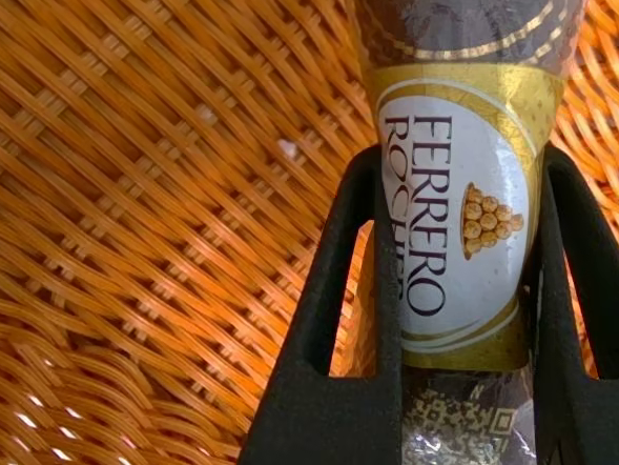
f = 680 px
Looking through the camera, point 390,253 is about 9.1 centimetres away.
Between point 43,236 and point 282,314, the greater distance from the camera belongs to point 282,314.
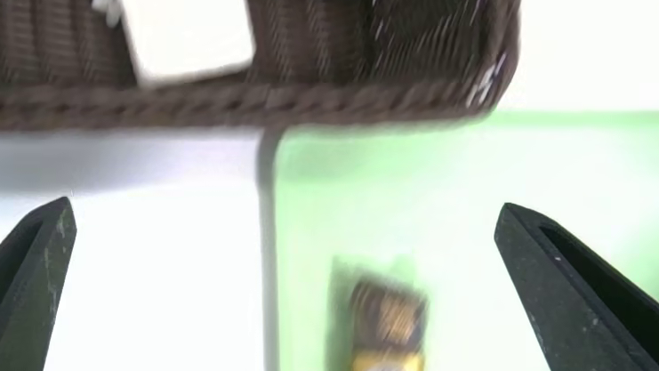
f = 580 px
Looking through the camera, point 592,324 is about 9.5 centimetres away.
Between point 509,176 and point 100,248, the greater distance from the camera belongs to point 509,176.
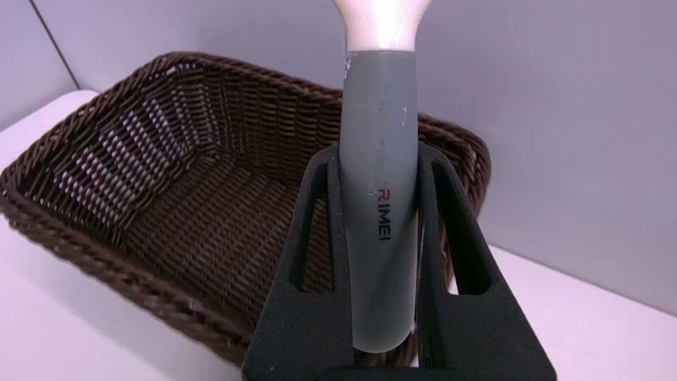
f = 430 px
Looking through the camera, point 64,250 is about 24.0 centimetres away.
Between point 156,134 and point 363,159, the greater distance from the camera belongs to point 156,134.
